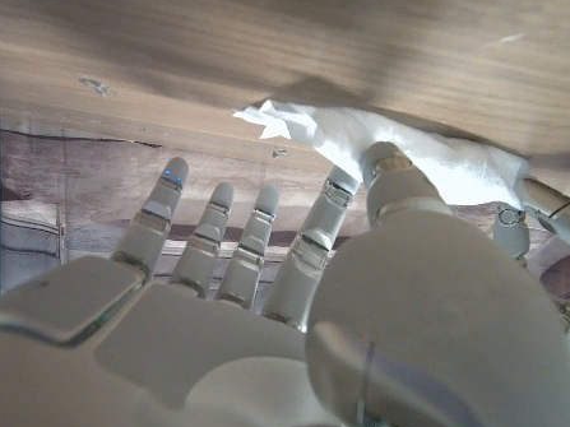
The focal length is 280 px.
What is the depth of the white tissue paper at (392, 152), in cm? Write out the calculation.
Physical size ≈ 17.2 cm
Edge pixels: (239, 111), (513, 186)
Apparent size = √((513 - 239)² + (186 - 111)²) = 284 px
Depth = focal length · physical size / apparent size = 280 · 17.2 / 284 = 17.0 cm
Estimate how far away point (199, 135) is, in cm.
36.2
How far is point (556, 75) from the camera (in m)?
0.08
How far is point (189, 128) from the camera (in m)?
0.31
